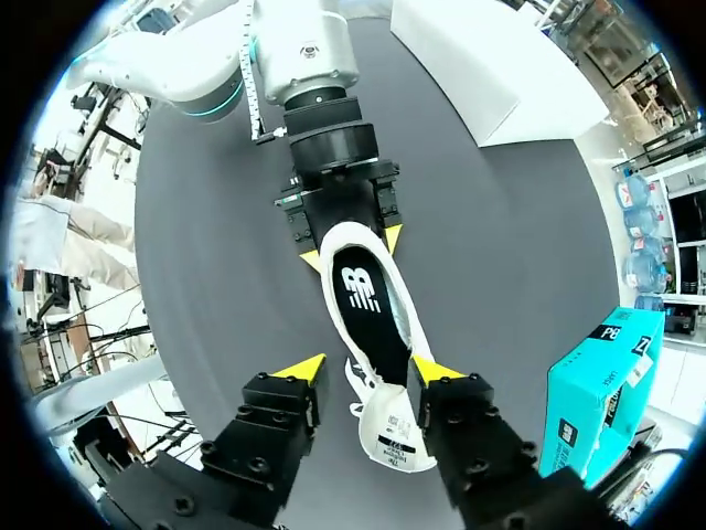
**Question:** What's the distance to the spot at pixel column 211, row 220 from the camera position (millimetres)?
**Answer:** approximately 297 millimetres

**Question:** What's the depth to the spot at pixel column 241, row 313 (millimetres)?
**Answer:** approximately 294 millimetres

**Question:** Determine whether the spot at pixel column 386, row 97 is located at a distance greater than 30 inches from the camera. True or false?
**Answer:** false

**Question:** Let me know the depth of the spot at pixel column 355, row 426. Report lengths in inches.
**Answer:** approximately 11.6 inches

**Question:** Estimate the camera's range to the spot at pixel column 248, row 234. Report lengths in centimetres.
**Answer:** approximately 29.7 centimetres

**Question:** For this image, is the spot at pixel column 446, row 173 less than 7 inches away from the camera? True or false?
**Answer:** false

